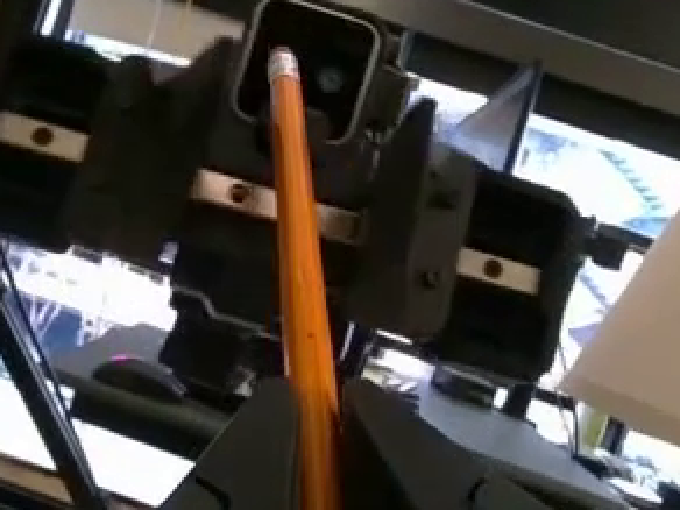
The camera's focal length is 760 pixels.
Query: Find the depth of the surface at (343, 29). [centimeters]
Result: Approx. 21.6 cm.
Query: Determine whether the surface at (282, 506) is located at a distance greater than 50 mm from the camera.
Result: Yes.
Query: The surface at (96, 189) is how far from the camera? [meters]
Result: Approx. 0.197 m.
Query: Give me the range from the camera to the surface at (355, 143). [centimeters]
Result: Approx. 20.6 cm.
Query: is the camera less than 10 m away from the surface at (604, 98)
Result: Yes.
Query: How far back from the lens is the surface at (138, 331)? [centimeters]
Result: Approx. 127.9 cm.
